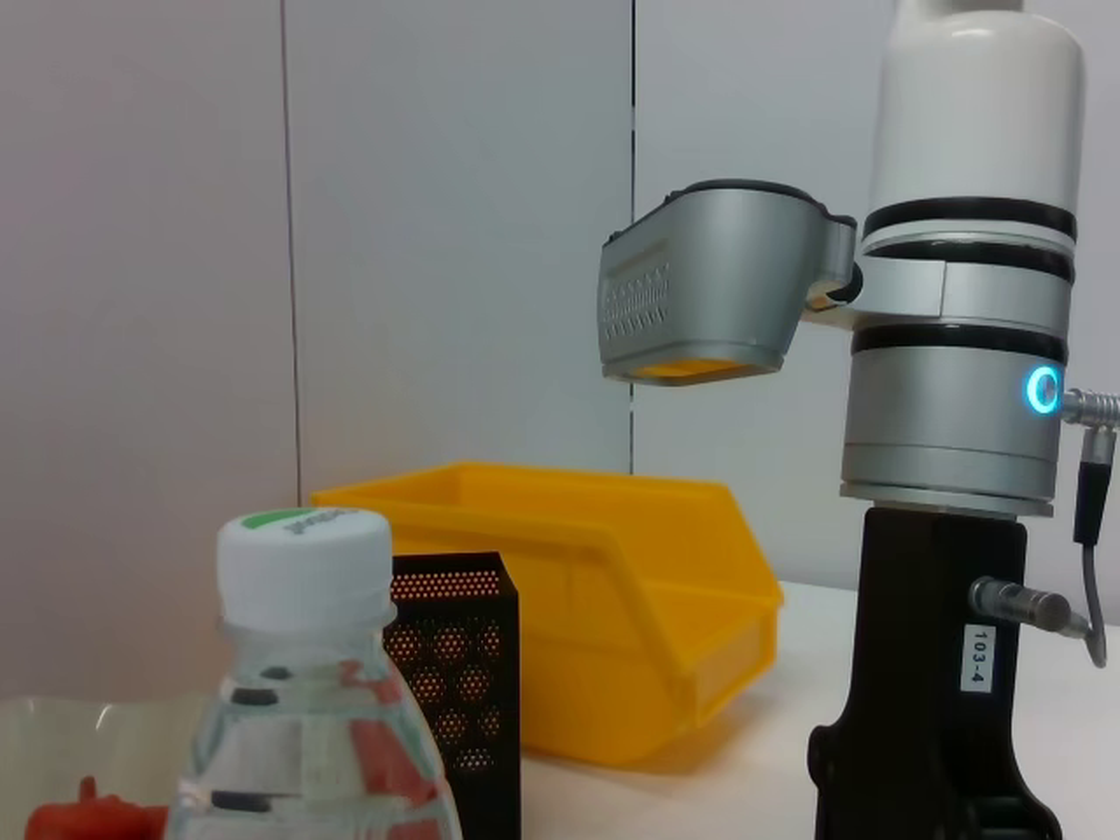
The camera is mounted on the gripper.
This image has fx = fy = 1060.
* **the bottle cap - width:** 1.2 inches.
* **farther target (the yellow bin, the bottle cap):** The yellow bin.
